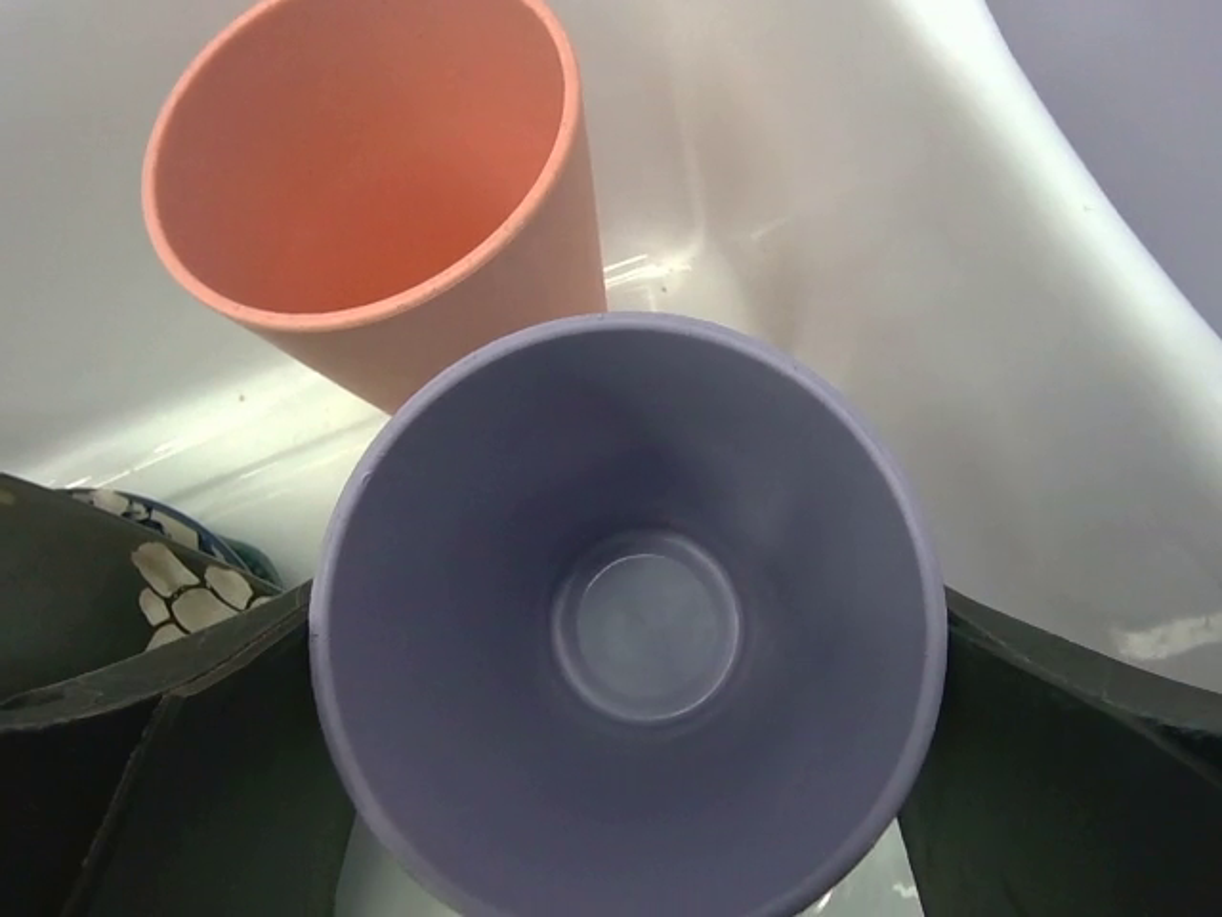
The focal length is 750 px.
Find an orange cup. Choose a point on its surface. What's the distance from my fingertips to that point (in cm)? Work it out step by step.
Where the fingertips would meet: at (619, 560), depth ≈ 14.9 cm
Orange cup: at (371, 190), depth ≈ 18.7 cm
Ahead = object depth - fingertip depth = 18.7 - 14.9 = 3.8 cm
Right of the fingertips ≈ -6.2 cm
Down from the fingertips ≈ -8.8 cm
Distance = sqrt(ahead^2 + right^2 + down^2) = sqrt(3.8^2 + (-6.2)^2 + (-8.8)^2) = 11.4 cm
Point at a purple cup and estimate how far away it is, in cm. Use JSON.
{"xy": [631, 606], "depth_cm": 17.4}
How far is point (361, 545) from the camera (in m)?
0.11
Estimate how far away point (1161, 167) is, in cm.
25.6
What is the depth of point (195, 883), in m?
0.08
